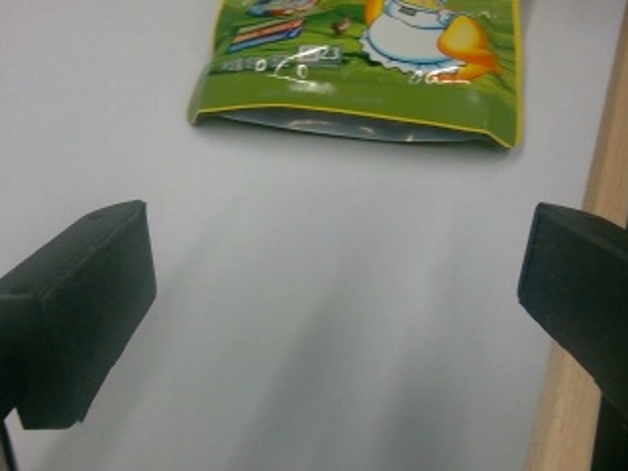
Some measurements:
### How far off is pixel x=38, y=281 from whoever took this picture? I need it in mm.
63 mm.

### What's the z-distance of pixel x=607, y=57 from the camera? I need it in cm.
20.8 cm.

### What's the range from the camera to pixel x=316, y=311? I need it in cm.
14.4 cm.

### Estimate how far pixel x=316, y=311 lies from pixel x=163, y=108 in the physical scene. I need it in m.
0.132 m.

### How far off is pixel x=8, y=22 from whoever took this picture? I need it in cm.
26.5 cm.

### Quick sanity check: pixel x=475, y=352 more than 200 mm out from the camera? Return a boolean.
False

